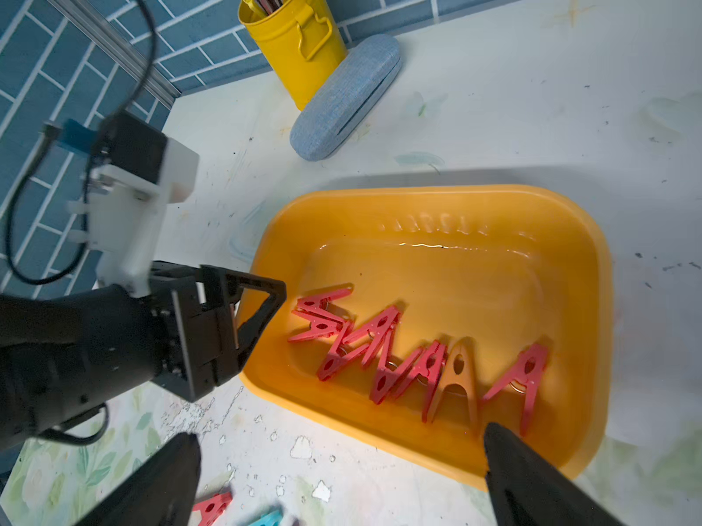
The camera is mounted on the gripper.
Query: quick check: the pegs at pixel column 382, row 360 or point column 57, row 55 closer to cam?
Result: the pegs at pixel column 382, row 360
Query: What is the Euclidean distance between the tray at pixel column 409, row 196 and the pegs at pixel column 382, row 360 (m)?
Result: approx. 0.127 m
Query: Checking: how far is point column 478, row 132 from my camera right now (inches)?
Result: approx. 11.8 in
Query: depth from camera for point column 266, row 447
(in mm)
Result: approx. 270 mm
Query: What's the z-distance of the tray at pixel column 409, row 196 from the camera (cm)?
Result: approx. 23.7 cm
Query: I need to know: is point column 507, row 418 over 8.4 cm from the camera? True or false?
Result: true
